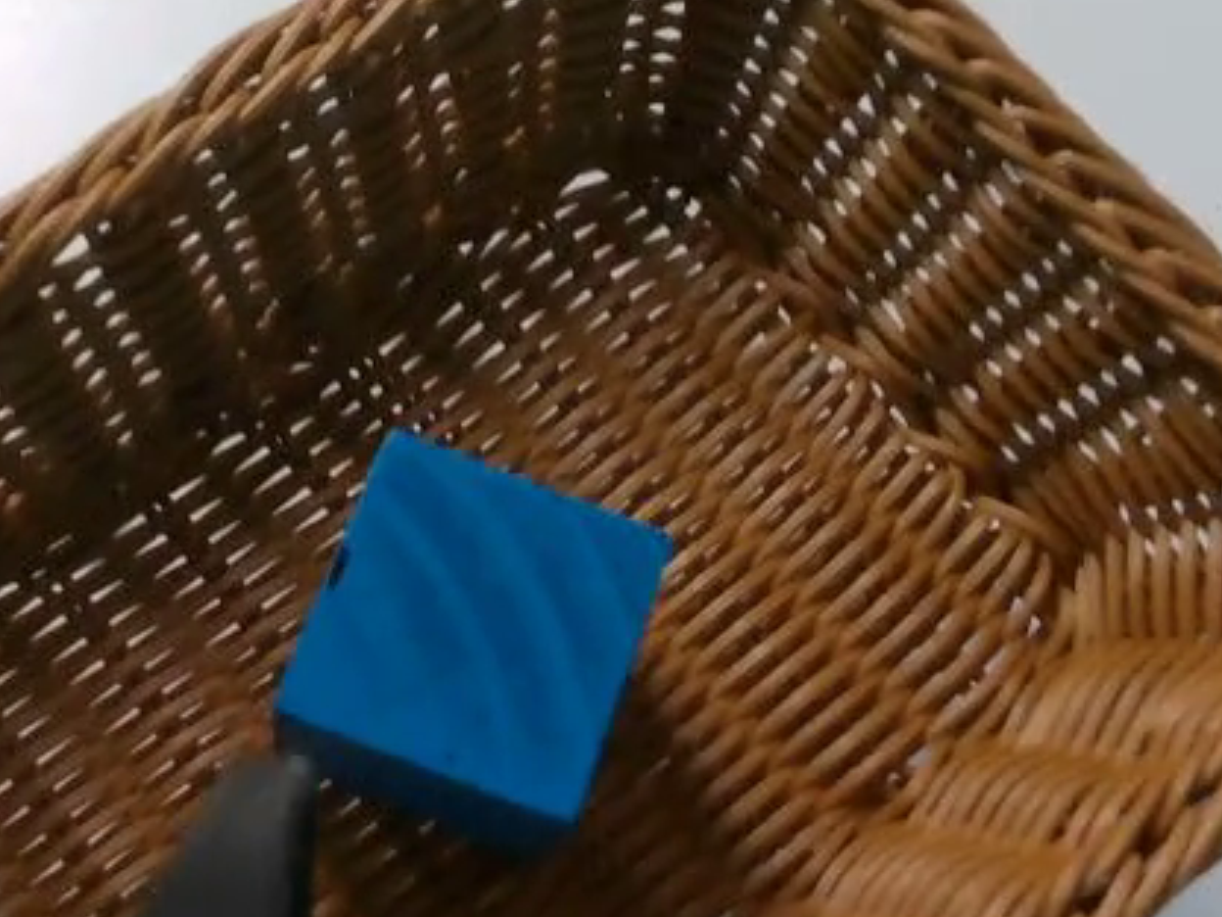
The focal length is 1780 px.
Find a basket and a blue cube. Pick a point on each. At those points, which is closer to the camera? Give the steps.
Basket: pixel (641, 186), depth ≈ 42.7 cm
Blue cube: pixel (465, 651), depth ≈ 27.1 cm
Compare the depths: 27.1 < 42.7
Closer: blue cube
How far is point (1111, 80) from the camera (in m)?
0.502
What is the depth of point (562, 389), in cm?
40.6
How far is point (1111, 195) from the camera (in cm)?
31.9
